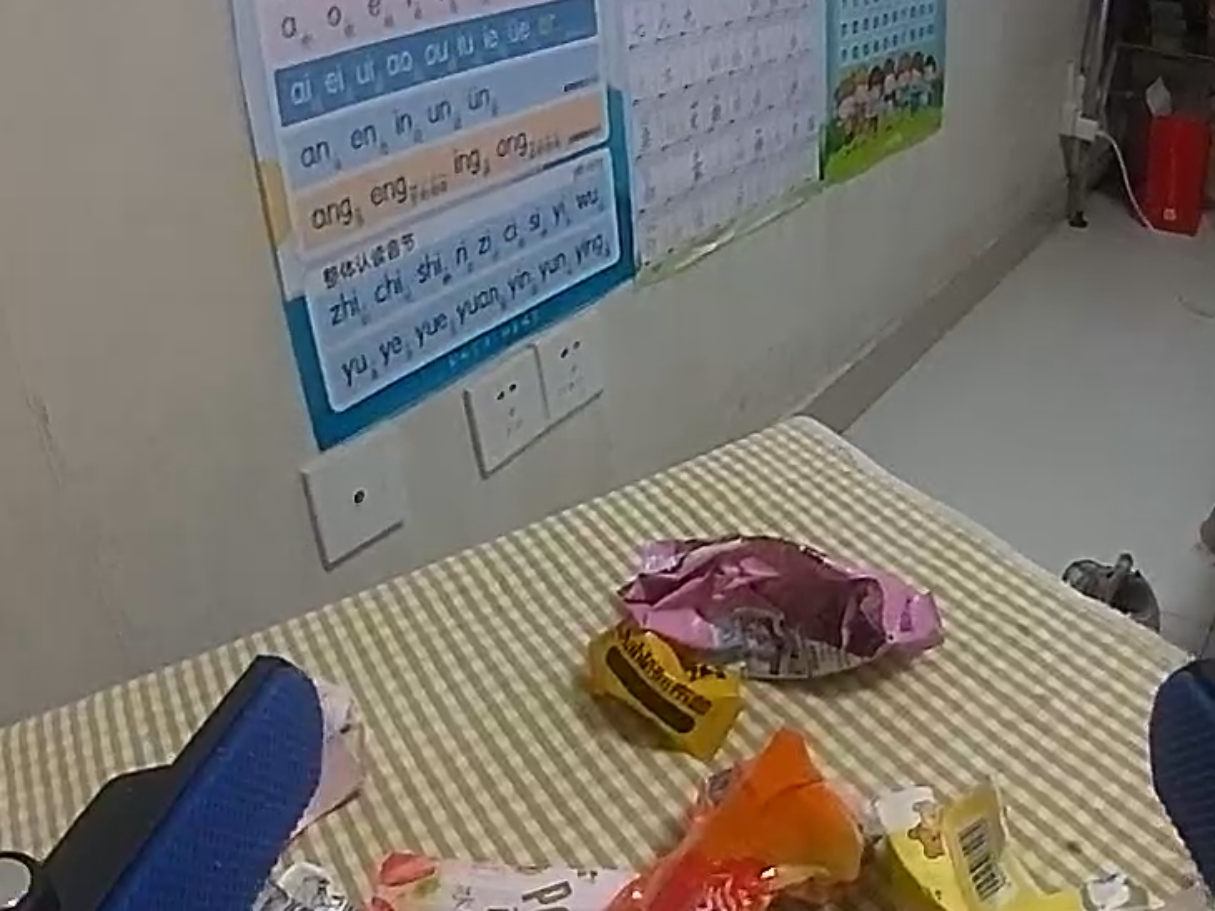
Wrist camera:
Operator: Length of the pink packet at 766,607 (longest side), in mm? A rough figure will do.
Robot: roughly 122 mm
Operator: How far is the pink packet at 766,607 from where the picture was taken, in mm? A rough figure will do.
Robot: roughly 437 mm
